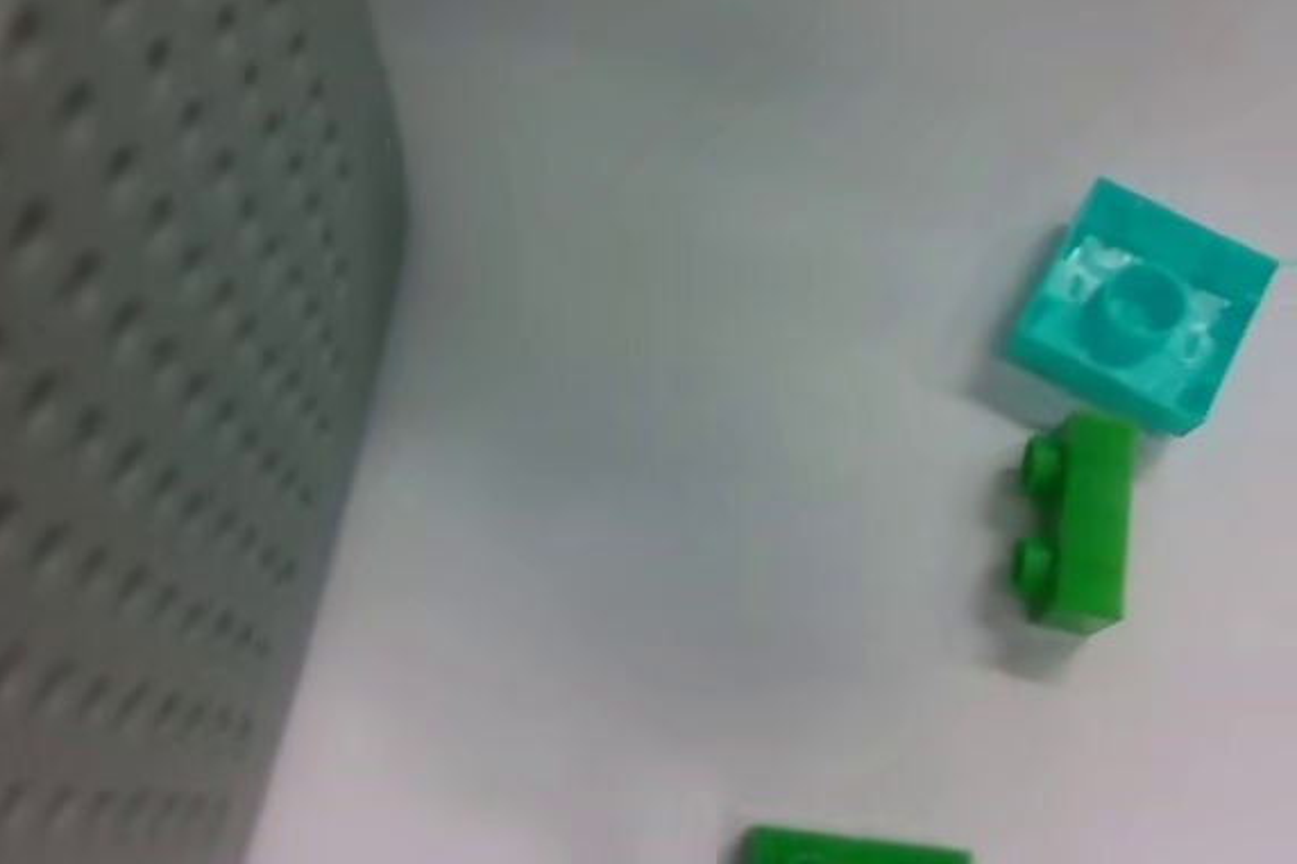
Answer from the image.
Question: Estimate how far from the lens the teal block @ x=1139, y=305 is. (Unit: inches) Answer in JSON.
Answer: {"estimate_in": 8.9}

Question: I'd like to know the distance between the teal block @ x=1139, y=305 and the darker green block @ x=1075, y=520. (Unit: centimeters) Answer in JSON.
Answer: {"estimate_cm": 4.1}

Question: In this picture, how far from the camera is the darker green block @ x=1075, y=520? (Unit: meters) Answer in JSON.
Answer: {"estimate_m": 0.209}

